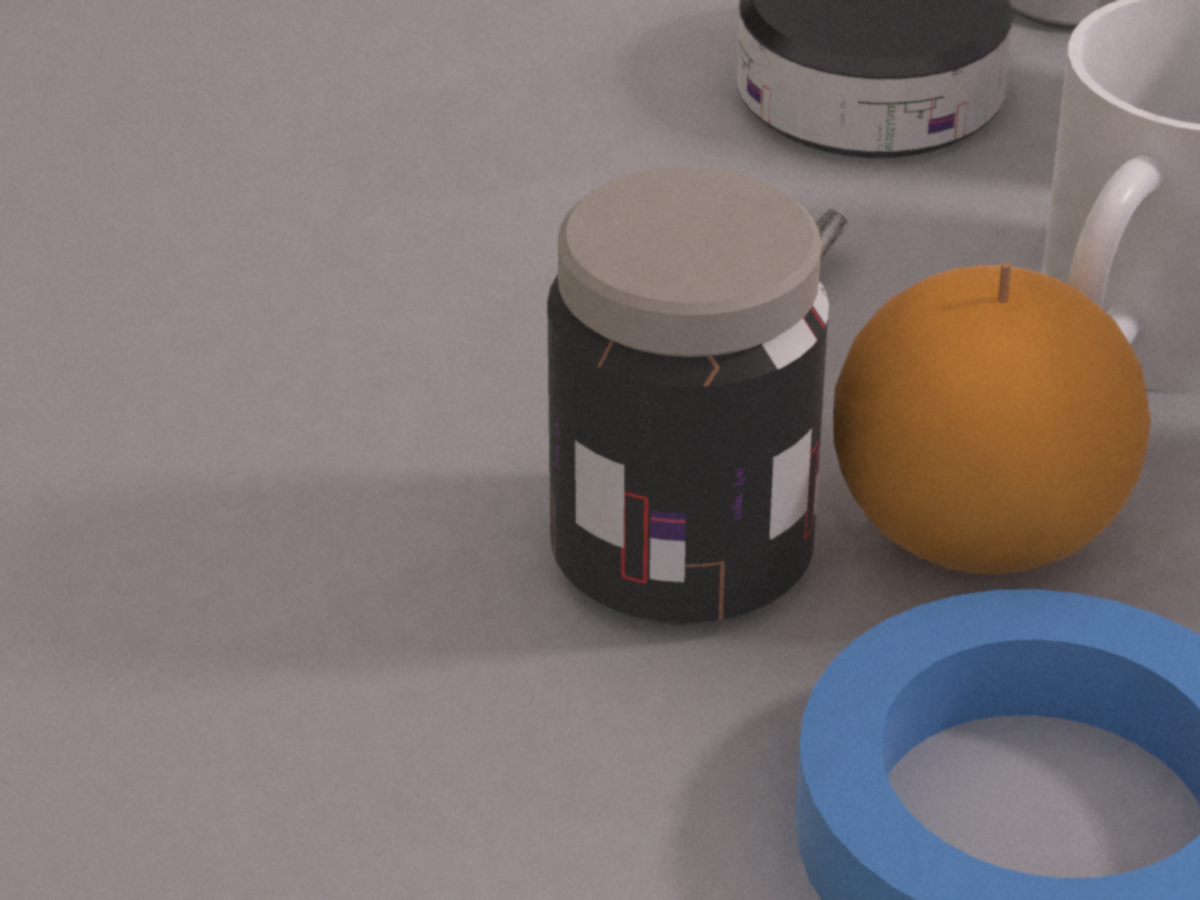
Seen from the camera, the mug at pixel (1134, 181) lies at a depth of 724 mm.
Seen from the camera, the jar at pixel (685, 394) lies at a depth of 648 mm.
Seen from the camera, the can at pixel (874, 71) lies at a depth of 849 mm.
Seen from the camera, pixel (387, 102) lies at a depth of 897 mm.
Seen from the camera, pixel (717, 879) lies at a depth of 631 mm.
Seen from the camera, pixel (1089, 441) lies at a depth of 672 mm.
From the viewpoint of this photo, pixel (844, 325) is 800 mm away.
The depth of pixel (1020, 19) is 939 mm.
